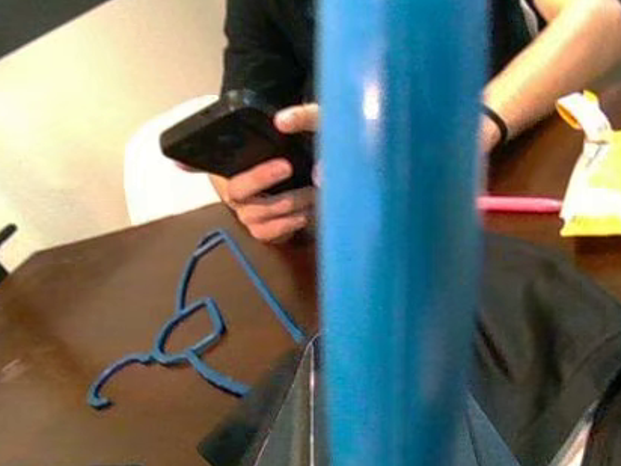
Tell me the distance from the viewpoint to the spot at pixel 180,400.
About 18.0 in.
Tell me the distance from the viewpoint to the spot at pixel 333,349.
About 2.2 in.
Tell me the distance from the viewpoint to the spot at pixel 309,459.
About 2.8 in.
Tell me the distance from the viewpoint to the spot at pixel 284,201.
About 19.1 in.
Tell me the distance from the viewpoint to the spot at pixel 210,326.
About 20.8 in.
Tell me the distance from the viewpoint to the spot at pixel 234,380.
About 17.2 in.
